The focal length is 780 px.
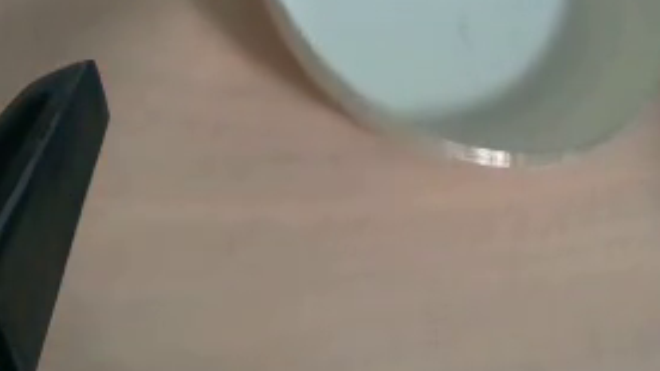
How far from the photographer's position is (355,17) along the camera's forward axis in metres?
0.227

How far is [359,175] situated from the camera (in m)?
0.221

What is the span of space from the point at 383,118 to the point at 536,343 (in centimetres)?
8.2

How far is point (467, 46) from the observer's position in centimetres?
23.8

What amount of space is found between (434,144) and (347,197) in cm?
2.9

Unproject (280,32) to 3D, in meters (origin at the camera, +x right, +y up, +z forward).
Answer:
(-0.013, 0.041, 0.206)

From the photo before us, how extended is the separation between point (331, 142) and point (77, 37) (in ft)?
0.240

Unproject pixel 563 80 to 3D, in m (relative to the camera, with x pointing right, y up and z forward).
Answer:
(0.072, 0.033, 0.238)

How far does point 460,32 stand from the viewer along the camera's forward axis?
23.9 cm

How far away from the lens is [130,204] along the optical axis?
19.8cm

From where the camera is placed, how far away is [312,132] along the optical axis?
0.714 feet

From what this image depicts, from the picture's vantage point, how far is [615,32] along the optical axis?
241 mm

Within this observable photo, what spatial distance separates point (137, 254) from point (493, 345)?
10.2cm

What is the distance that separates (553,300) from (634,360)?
3.3 cm

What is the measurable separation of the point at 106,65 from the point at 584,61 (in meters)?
0.143

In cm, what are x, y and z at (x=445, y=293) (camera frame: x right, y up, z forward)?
(3.3, -3.0, 22.3)

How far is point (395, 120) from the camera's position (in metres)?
0.204

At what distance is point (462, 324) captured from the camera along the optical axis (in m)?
0.223
